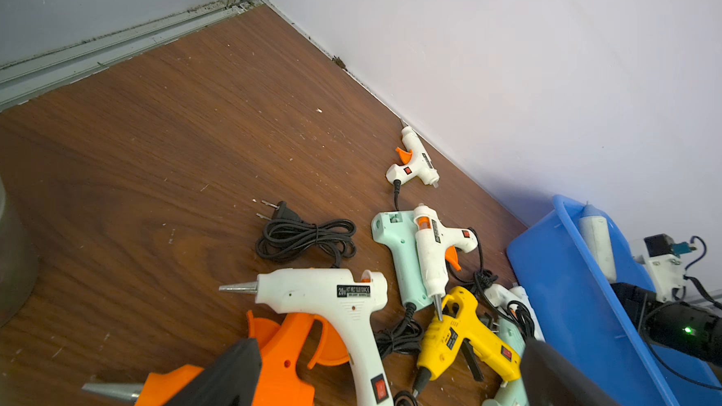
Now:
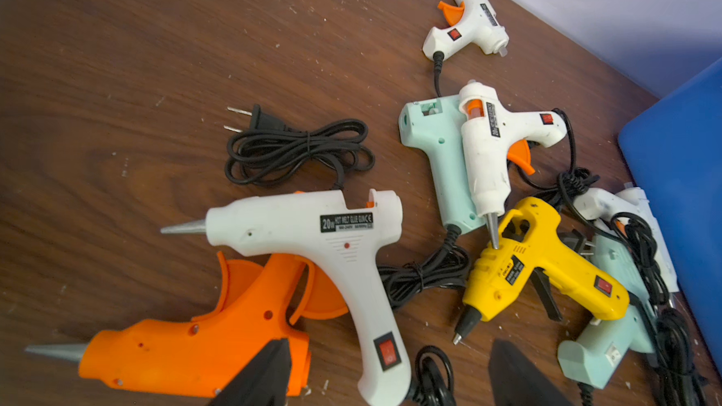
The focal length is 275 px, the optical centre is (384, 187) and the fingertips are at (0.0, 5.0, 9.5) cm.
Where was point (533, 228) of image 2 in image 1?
[461, 309]
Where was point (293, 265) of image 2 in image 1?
[306, 323]
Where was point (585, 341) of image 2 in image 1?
[498, 398]
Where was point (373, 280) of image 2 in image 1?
[369, 335]
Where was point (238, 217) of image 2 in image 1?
[282, 281]
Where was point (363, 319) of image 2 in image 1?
[362, 364]
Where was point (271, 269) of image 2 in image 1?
[292, 325]
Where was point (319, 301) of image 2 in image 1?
[329, 351]
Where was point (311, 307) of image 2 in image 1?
[323, 356]
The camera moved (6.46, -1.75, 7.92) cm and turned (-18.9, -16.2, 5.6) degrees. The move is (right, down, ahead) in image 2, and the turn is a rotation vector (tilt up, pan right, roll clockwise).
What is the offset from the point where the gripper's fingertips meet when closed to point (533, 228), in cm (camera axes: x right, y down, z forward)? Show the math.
Same point in image 1: (461, 309)
Lens distortion: small, but non-square pixels can throw off triangulation
Depth ≈ 22.3 cm
Right of the camera ≈ 12.0 cm
Down from the camera ≈ 3.0 cm
From the fingertips = (right, down, depth) − fingertips = (12.0, 3.0, 22.3) − (0.0, 5.0, 9.5) = (12.0, -2.0, 12.8) cm
Between the fingers? no
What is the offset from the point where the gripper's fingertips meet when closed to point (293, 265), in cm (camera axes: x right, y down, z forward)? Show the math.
Same point in image 1: (306, 323)
Lens distortion: small
Corrected for the turn = (306, 323) rotated by (18.9, 16.2, -5.6) degrees = (397, 222)
Disparity in x = 397 − 293 = 104 px
Pixels from centre = 397 − 384 = 13 px
Depth = (focal length × move right − pixels from centre × move ahead) / disparity = (275 × 6.46 − 13 × 7.92) / 104 = (1776.5 − 102.96) / 104 = 1673.54 / 104 = 16.1 cm
Right of the camera ≈ -5.4 cm
Down from the camera ≈ 4.3 cm
From the fingertips = (right, down, depth) − fingertips = (-5.4, 4.3, 16.1) − (0.0, 5.0, 9.5) = (-5.4, -0.7, 6.6) cm
Between the fingers? no
